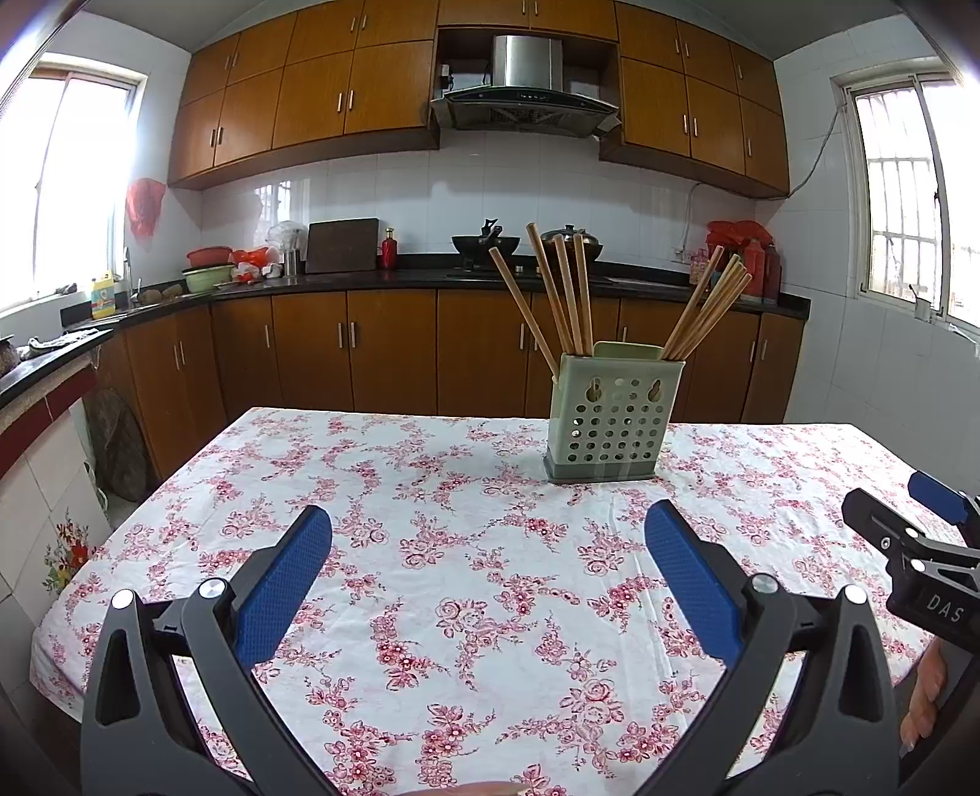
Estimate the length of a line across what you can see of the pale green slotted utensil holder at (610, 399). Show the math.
Physical size ≈ 15.1 cm
Opposite edges: (606, 481), (622, 343)
Size in the image = sqrt((622 - 606)^2 + (481 - 343)^2) = 139 px
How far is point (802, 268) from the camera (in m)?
1.440
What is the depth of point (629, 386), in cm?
35.0
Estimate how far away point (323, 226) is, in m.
1.761
